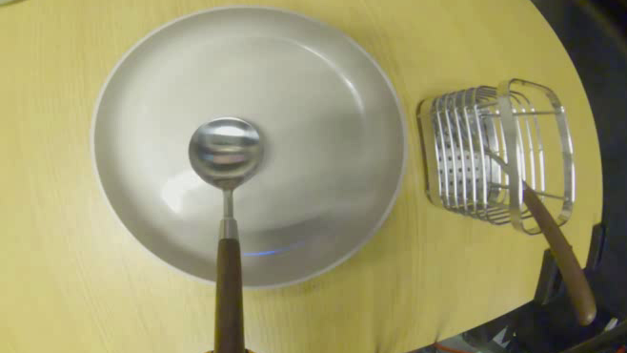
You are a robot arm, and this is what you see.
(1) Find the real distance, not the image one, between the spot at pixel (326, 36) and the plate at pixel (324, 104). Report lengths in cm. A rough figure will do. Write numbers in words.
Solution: six centimetres
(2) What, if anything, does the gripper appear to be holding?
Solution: It appears to be holding a metal spoon with a dark brown handle.
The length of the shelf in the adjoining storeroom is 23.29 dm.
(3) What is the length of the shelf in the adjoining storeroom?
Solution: 23.29 dm
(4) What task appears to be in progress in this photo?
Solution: Moving or sorting utensils
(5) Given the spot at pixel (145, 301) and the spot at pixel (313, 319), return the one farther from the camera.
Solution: the spot at pixel (313, 319)
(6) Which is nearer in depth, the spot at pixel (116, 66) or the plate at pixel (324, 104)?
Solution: the spot at pixel (116, 66)
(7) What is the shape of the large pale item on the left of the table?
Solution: Round
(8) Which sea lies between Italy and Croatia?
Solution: The Adriatic Sea
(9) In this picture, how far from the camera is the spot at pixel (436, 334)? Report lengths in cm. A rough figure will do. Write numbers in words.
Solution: twenty-six centimetres
